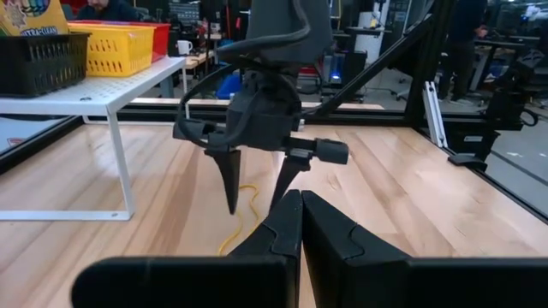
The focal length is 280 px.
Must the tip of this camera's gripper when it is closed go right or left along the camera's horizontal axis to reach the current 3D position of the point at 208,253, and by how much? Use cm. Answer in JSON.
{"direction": "left", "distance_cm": 7.8}

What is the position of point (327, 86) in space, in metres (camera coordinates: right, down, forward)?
(0.679, -0.923, 3.670)

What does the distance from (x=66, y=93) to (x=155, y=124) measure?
31.6 centimetres

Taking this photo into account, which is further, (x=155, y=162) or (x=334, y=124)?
(x=334, y=124)

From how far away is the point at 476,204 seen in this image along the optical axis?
1.241 feet

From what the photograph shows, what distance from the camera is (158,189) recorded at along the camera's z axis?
0.373 metres

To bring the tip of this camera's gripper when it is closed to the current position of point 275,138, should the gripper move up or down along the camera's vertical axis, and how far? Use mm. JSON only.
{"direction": "up", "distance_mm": 35}

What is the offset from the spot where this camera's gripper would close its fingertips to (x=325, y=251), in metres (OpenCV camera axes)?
(0.003, 0.005, -0.039)

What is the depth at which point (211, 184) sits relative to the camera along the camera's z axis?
392 mm

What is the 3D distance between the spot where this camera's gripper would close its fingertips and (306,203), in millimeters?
18

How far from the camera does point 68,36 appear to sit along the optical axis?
287 millimetres

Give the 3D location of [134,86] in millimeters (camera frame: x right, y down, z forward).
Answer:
(-162, -80, 316)

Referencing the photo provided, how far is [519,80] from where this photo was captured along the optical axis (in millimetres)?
613

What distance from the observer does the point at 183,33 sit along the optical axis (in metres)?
2.074

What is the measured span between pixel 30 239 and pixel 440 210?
0.475m

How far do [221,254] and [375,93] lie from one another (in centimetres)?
383.0

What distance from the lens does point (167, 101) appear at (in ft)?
2.229

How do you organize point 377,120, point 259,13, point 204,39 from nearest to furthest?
point 259,13
point 377,120
point 204,39

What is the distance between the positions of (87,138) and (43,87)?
27.7cm

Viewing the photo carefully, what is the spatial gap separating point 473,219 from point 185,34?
7.259 ft

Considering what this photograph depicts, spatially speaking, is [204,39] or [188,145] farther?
[204,39]

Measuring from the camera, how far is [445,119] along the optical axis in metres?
0.649

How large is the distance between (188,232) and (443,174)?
1.316 feet

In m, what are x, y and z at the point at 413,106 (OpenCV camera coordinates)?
(0.311, -0.114, 0.628)

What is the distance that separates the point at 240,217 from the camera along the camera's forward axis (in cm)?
33.0

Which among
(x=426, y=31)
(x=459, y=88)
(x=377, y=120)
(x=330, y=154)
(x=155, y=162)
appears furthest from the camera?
(x=459, y=88)

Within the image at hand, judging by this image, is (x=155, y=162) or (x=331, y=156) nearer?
(x=331, y=156)
